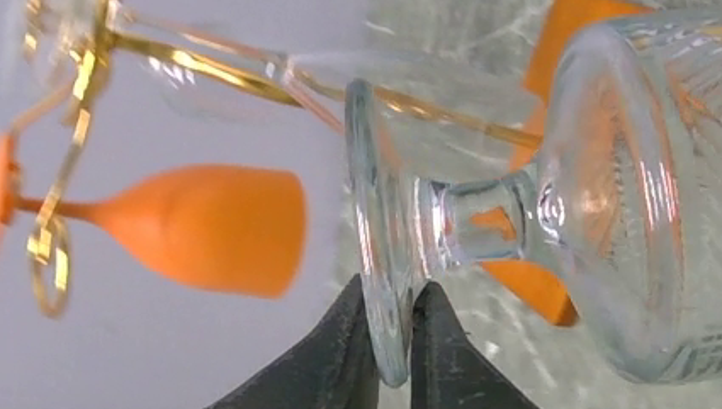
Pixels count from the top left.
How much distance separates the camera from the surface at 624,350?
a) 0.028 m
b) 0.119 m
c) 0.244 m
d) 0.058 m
b
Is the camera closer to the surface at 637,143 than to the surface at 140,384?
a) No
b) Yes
b
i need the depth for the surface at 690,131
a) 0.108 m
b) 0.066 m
a
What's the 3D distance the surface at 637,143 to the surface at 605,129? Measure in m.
0.008 m.
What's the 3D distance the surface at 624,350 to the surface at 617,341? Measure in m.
0.002 m.
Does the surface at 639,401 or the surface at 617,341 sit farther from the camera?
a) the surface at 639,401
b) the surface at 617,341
a
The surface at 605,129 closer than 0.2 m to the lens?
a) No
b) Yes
b
